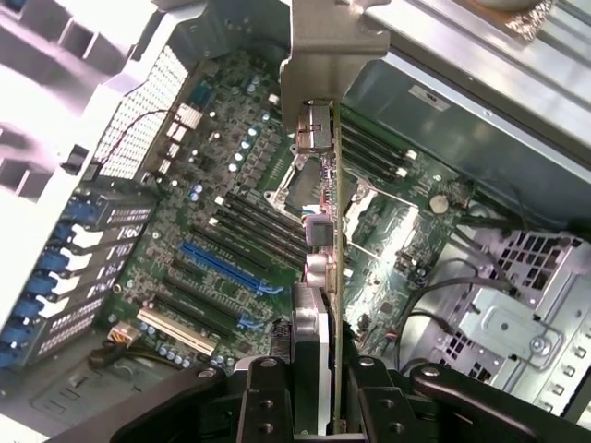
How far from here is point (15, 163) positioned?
0.355 meters

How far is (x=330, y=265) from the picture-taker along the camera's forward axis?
13.1cm

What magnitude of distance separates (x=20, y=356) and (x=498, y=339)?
0.385 metres

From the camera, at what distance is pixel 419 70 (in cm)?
22.7

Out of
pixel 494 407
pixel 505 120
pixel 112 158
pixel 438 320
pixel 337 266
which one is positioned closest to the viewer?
pixel 494 407

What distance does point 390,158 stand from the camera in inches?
14.72

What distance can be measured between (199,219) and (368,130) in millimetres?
197

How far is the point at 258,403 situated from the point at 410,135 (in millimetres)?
330

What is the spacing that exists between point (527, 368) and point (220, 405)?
0.320 meters

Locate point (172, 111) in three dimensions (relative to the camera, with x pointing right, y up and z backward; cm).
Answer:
(-11.4, 10.7, -33.6)

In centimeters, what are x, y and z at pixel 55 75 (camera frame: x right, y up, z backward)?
(-25.2, 15.9, -37.9)

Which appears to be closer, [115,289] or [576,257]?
[576,257]

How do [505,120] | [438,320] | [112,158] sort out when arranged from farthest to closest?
[438,320], [112,158], [505,120]

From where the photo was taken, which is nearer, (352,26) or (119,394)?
(352,26)

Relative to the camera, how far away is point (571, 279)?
12.13 inches

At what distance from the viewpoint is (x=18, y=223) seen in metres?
0.391

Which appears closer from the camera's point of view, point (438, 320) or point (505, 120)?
point (505, 120)

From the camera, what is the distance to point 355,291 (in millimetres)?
385

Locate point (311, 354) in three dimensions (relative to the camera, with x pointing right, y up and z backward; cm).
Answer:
(0.5, -4.0, -11.3)

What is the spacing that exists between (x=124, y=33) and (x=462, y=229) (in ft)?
1.377

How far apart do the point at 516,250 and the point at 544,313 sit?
84 millimetres

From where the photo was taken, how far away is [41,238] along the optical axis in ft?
0.743

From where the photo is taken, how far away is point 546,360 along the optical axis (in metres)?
0.310
